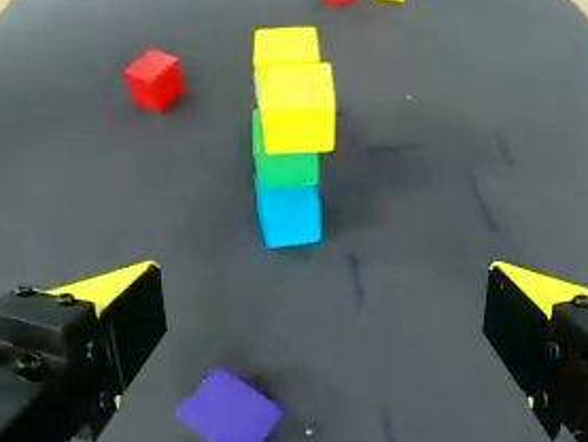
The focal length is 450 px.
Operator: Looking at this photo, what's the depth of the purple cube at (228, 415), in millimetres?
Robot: 170 millimetres
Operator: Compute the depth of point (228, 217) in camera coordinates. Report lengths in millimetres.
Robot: 260 millimetres
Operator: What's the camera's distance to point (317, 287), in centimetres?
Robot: 23.3 centimetres
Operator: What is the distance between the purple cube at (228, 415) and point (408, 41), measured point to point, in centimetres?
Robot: 31.6 centimetres
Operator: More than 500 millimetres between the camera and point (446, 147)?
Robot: Nope
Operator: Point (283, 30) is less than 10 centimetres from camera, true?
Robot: Nope
